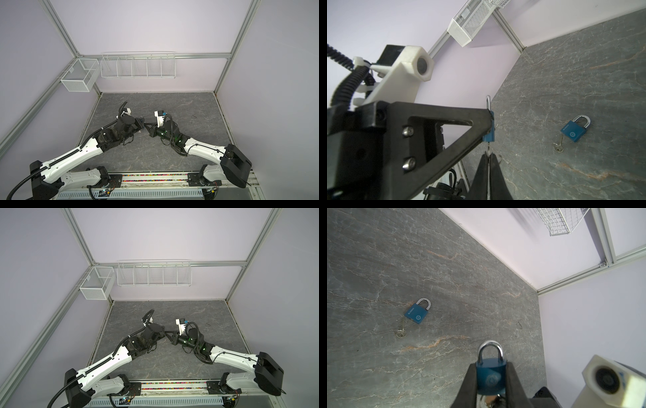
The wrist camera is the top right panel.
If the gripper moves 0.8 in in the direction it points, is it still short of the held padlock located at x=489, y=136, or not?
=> No
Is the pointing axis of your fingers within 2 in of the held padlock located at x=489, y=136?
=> Yes
